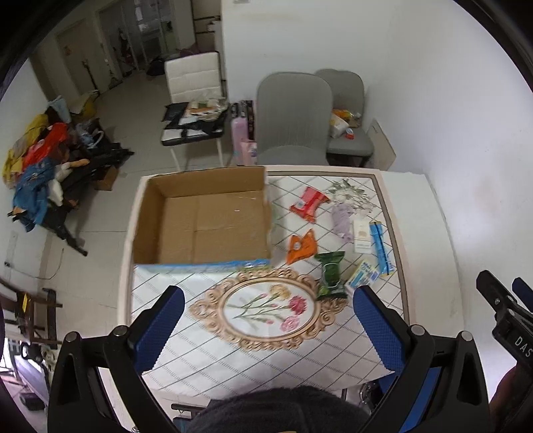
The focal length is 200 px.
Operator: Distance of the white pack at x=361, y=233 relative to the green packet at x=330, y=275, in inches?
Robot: Roughly 7 in in a straight line.
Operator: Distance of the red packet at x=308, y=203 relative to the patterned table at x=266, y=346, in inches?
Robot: Roughly 17 in in a straight line.
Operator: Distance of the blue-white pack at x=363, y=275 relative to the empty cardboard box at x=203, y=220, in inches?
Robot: Roughly 19 in in a straight line.
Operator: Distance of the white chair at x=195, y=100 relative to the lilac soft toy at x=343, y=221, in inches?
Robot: Roughly 56 in in a straight line.
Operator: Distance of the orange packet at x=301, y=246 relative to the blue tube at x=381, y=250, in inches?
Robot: Roughly 10 in in a straight line.
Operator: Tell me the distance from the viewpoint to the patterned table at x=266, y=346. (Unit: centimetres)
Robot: It's 45 cm away.
